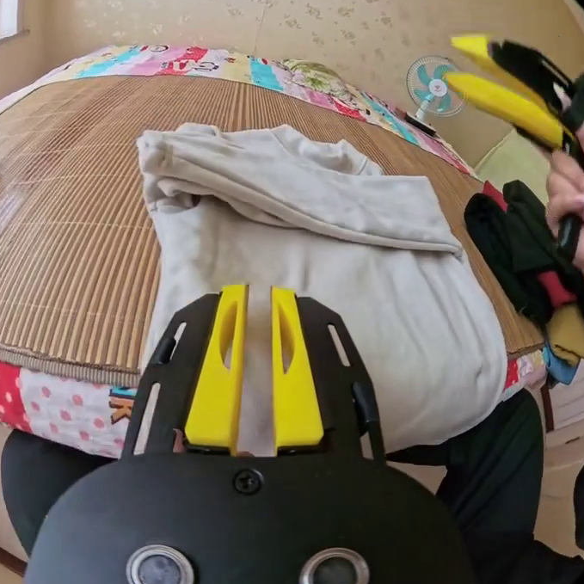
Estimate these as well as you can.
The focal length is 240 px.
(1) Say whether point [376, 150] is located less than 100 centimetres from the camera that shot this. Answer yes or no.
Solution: Yes
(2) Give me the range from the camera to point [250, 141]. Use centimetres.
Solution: 34.0
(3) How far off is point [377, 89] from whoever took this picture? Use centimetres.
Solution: 120.5
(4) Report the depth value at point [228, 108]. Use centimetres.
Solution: 44.5
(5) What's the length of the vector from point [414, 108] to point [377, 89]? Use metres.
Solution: 0.317
